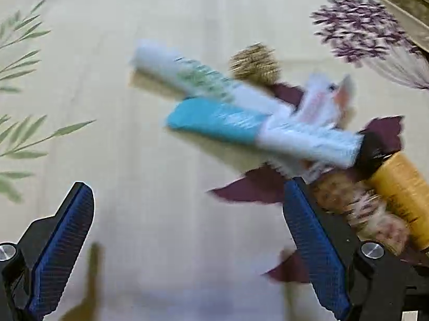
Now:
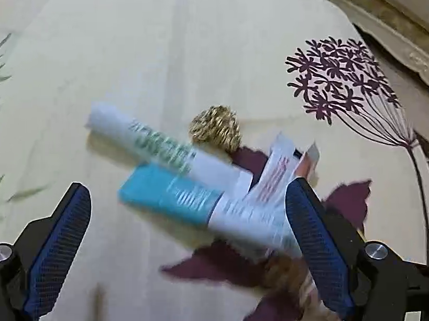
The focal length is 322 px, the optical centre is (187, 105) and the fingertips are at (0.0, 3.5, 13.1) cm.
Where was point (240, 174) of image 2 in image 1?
[281, 104]
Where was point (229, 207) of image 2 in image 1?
[276, 125]
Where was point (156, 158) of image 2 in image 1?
[200, 88]
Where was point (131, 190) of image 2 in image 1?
[177, 118]
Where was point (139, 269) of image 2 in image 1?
[186, 193]
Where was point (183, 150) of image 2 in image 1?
[226, 81]
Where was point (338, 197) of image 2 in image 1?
[374, 128]
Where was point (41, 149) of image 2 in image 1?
[84, 90]
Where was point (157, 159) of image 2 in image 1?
[201, 89]
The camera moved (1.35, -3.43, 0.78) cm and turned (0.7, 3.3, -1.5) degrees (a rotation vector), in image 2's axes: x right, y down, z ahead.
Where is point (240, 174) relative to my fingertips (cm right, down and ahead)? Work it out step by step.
Match in image 1: (281, 104)
Lens distortion: small
With the camera's turn undone = (281, 104) rotated by (-0.7, -3.3, 1.5) degrees = (261, 110)
Shift in y = 110 − 174 = -64 px
Pixels from centre = 110 − 105 = 5 px
Depth = (focal length × move down − pixels from centre × move ahead) ÷ shift = (322 × (-3.43) − 5 × 0.78) ÷ (-64) = (-1104.46 − 3.9) ÷ (-64) = -1108.36 ÷ (-64) = 17.3 cm
Right of the camera = (x − centre x) × depth ÷ focal length = (240 − 187) × 17.3 ÷ 322 = 2.8 cm
Down from the camera = (y − centre y) × depth ÷ focal length = (174 − 105) × 17.3 ÷ 322 = 3.7 cm
From the fingertips = (right, down, depth) − fingertips = (2.8, 3.7, 17.3) − (0.0, 3.5, 13.1) = (2.8, 0.2, 4.2) cm
Would closing now pinch that exact spot? no
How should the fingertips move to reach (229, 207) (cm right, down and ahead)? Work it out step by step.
Match in image 1: (276, 125)
Lens distortion: small
With the camera's turn undone = (276, 125) rotated by (-0.7, -3.3, 1.5) degrees = (256, 131)
Shift in y = 131 − 207 = -76 px
Pixels from centre = 131 − 105 = 26 px
Depth = (focal length × move down − pixels from centre × move ahead) ÷ shift = (322 × (-3.43) − 26 × 0.78) ÷ (-76) = (-1104.46 − 20.28) ÷ (-76) = -1124.74 ÷ (-76) = 14.8 cm
Right of the camera ≈ 2.0 cm
Down from the camera ≈ 4.8 cm
From the fingertips = (right, down, depth) − fingertips = (2.0, 4.8, 14.8) − (0.0, 3.5, 13.1) = (2.0, 1.3, 1.7) cm
Would closing now pinch that exact spot? maybe
